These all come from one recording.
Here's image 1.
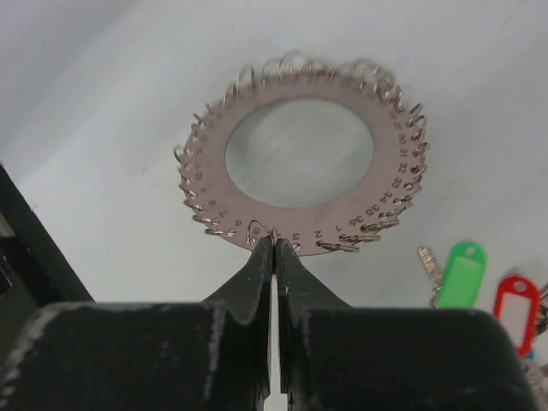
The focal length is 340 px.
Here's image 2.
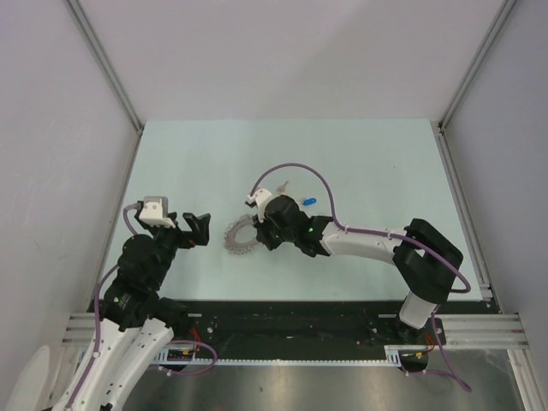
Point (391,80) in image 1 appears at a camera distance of 22.8 cm.
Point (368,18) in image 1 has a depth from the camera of 23.2 cm.
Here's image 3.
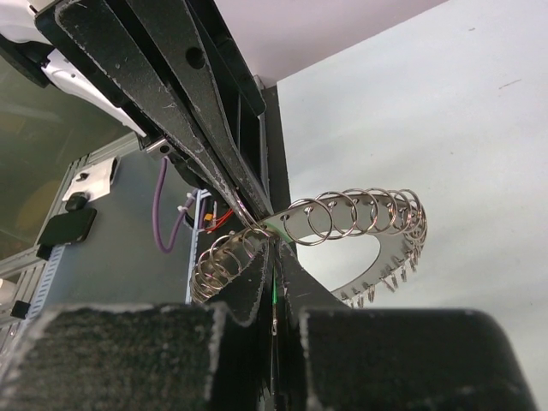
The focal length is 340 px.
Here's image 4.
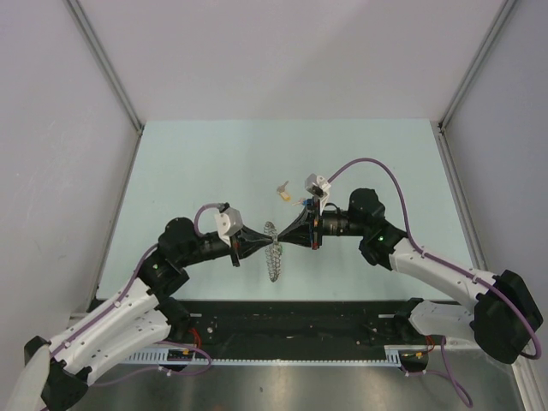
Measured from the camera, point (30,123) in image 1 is 27.3 cm away.
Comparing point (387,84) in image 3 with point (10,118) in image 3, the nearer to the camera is point (387,84) in image 3.
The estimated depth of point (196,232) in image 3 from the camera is 53.2 cm.
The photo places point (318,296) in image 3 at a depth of 8.4 cm.
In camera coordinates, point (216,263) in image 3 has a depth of 15.5 cm.
